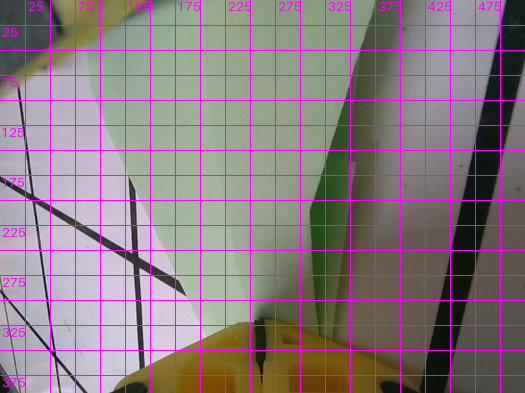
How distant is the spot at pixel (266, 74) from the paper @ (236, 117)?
0.5 inches
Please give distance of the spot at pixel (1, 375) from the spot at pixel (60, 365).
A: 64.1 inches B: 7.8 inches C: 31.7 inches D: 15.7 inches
B
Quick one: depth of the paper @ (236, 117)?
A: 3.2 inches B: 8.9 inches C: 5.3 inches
A
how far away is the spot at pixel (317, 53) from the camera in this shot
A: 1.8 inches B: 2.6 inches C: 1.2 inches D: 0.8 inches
B
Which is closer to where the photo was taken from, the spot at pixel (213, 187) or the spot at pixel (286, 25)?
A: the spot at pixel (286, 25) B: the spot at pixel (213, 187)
A
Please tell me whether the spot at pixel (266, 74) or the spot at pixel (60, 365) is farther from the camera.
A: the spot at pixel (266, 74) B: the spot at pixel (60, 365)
B
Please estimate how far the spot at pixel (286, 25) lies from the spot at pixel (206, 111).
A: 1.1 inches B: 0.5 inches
A
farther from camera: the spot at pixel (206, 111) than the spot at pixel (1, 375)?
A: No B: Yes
A
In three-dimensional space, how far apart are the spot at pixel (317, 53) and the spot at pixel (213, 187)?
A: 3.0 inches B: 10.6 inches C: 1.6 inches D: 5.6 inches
C
